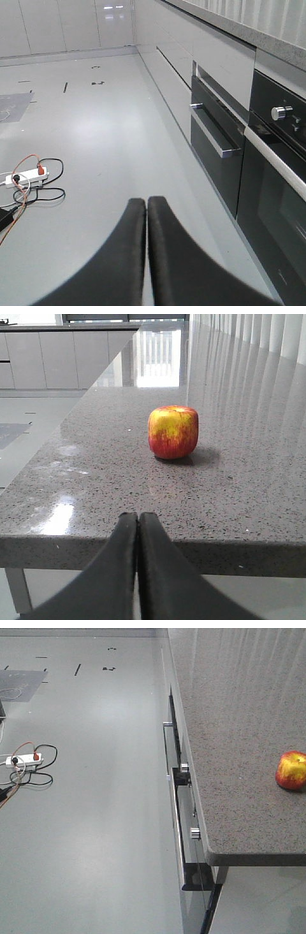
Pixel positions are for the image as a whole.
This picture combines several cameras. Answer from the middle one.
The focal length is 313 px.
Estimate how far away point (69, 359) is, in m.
3.89
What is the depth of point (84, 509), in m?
0.32
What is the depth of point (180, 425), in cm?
38.7
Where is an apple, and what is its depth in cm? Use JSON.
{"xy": [173, 432], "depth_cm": 39.1}
